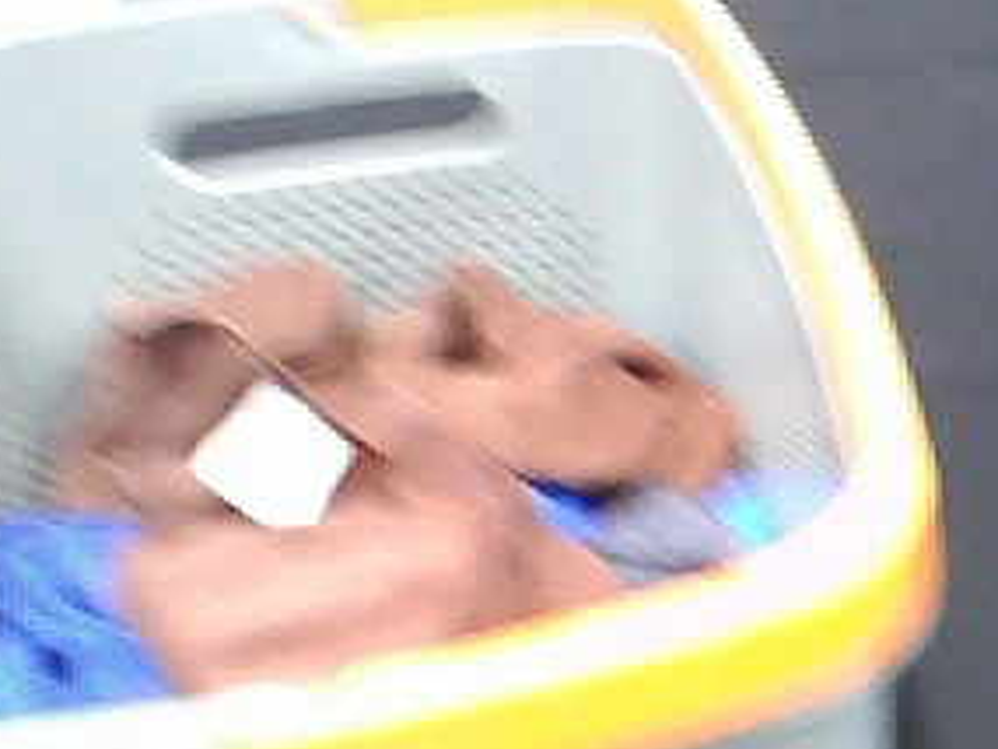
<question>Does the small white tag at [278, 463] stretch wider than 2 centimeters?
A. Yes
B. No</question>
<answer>A.</answer>
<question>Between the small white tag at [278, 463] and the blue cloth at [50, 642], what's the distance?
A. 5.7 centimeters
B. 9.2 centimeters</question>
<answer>B.</answer>
